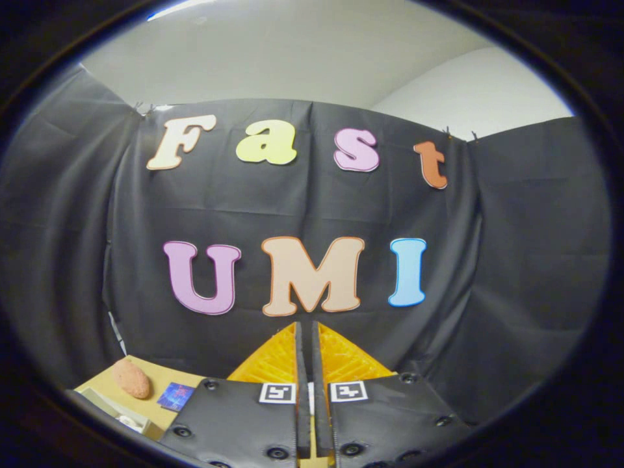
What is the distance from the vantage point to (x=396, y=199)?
29.31 inches

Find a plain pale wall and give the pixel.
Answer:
(288, 58)

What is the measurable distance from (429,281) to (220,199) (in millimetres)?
856

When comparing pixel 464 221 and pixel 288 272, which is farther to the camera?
pixel 464 221

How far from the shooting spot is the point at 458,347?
64.8 cm

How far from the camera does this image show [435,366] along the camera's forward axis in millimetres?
713

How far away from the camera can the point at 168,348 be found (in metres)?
0.577

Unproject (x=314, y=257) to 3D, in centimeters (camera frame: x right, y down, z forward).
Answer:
(1.0, 8.5, 68.3)

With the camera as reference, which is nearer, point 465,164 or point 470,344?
point 470,344

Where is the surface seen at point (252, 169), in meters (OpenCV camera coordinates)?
(-0.205, -0.258, 0.693)

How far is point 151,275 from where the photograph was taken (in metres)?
0.611

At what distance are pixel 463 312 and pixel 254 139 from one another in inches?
47.29

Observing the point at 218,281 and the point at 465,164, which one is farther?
the point at 465,164

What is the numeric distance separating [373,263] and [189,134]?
3.027ft

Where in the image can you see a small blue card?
[175,395]

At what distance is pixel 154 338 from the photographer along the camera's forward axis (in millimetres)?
571

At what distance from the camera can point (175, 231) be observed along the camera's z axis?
0.638 meters

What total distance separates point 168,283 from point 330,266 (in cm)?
58.4

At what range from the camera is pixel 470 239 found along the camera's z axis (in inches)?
29.83
